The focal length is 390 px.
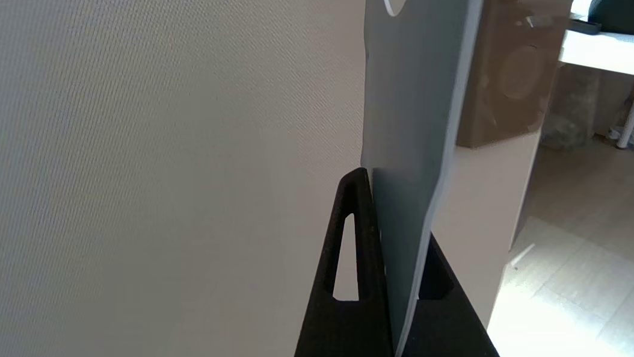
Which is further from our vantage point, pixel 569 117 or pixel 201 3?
pixel 569 117

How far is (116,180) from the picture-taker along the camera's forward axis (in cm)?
20.5

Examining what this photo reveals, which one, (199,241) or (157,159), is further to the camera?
(199,241)

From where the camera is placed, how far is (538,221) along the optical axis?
1418mm

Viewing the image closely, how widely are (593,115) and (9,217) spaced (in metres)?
1.990

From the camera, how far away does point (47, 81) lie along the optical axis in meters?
0.176

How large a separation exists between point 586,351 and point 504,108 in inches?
42.15

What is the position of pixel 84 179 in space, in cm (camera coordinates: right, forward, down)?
(-11.5, 20.0, 0.1)

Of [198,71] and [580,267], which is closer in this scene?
[198,71]

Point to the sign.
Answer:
(416,108)

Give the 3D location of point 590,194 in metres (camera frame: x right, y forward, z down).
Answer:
(1.090, 1.502, 0.064)

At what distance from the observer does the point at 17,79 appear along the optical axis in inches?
6.76

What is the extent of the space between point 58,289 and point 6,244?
0.123ft

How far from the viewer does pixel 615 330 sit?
1.031 m

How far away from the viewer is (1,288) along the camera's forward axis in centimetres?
21.1

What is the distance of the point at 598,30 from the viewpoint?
91.1 centimetres

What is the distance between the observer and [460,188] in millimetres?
313

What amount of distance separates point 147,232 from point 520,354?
110.8 centimetres
